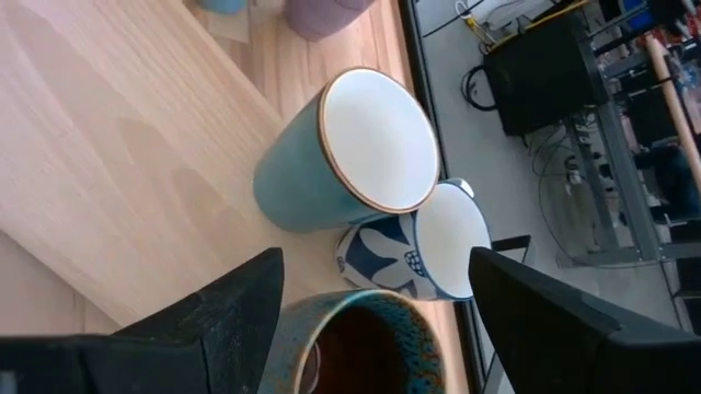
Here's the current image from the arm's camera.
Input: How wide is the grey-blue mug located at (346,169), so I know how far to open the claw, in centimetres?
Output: Maybe 8.6 centimetres.
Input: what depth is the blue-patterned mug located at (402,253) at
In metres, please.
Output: That's 0.241 metres.
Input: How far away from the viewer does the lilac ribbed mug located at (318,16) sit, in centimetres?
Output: Maybe 36.8 centimetres.
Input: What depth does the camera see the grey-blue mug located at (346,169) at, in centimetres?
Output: 19.7 centimetres from the camera.
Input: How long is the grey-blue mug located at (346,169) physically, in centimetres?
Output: 13.8 centimetres or so.
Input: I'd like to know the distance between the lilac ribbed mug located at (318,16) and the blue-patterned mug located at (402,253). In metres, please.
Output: 0.269 metres
